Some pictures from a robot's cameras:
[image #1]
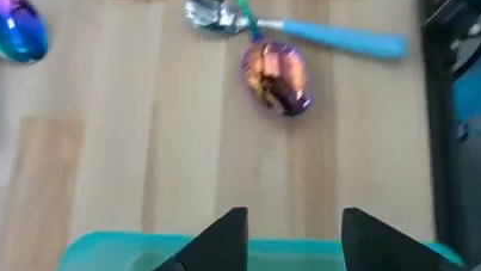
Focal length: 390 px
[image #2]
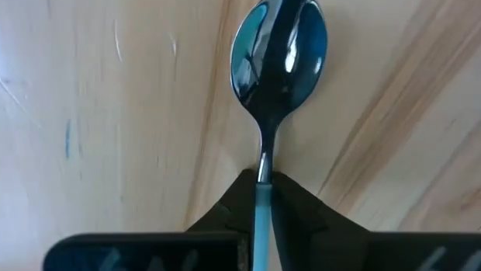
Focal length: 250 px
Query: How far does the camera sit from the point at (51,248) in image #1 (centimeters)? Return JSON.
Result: {"estimate_cm": 24}
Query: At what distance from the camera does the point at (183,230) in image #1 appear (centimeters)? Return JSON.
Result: {"estimate_cm": 24}
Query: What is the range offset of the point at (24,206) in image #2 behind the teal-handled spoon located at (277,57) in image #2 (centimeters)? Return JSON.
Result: {"estimate_cm": 4}
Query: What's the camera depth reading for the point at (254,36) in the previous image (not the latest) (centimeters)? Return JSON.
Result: {"estimate_cm": 28}
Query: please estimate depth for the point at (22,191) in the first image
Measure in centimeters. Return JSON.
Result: {"estimate_cm": 25}
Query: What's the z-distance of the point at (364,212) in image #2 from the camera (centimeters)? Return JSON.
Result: {"estimate_cm": 12}
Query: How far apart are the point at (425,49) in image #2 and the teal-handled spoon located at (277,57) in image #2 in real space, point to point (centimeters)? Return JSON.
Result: {"estimate_cm": 5}
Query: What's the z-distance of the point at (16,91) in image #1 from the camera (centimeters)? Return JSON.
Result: {"estimate_cm": 27}
